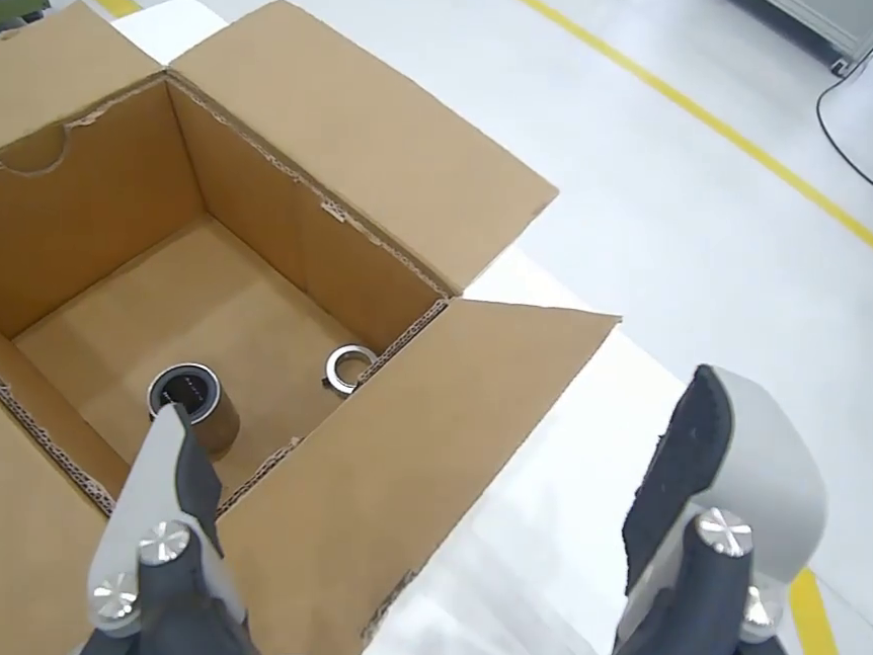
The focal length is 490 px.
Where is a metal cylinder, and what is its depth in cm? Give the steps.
Location: (194, 388)
Edge pixels: (156, 376), (237, 432)
Size in pixels = sqrt((237 - 156)**2 + (432 - 376)**2) = 98 px
True size ~ 7.3 cm
Distance = focal length * true size / size in pixels = 490 * 7.3 / 98 = 36.5 cm
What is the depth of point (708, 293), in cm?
148.7
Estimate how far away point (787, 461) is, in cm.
7.4
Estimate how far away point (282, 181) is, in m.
0.366
